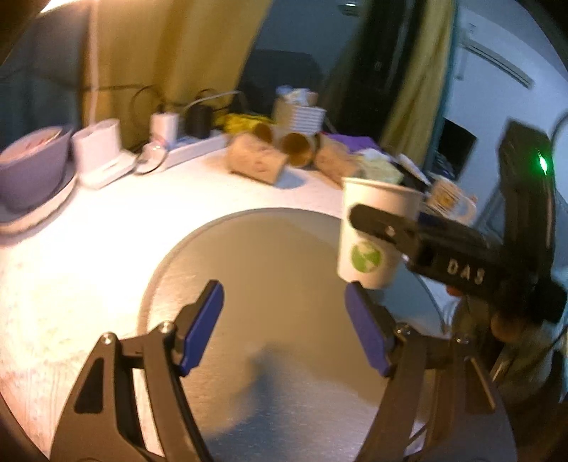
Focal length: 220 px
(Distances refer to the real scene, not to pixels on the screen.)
A straight line from the point at column 303, row 358 to the point at column 245, row 158 would be 0.28 metres long.
Measured from the camera, the closer of the point at column 245, row 158 and the point at column 218, row 253 is the point at column 218, row 253.
Between the point at column 174, row 222 and the point at column 303, row 57, the one more in the foreground is the point at column 174, row 222.
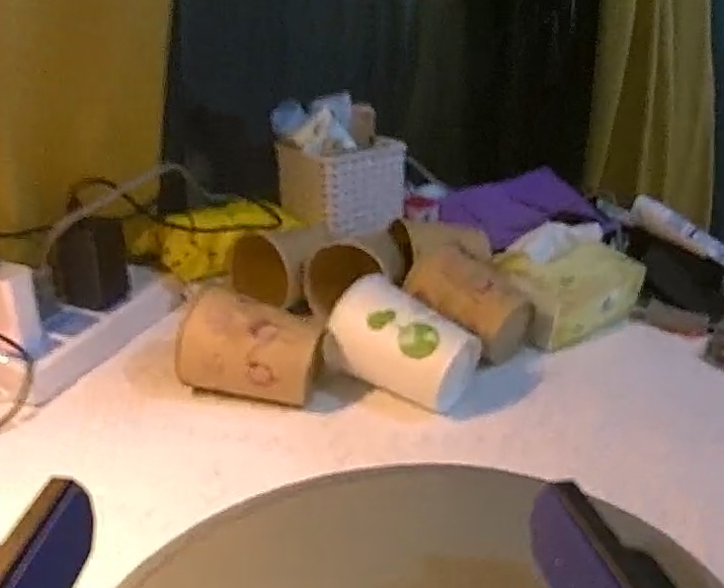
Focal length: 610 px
A straight line from the point at column 32, row 8 to the point at column 292, row 367 would be 0.30 metres long.
Measured from the camera, the closer of the point at column 633, row 517 and the point at column 32, row 8 is the point at column 633, row 517.
Between the point at column 292, row 367 and the point at column 198, row 142, the one more in the foreground is the point at column 292, row 367.
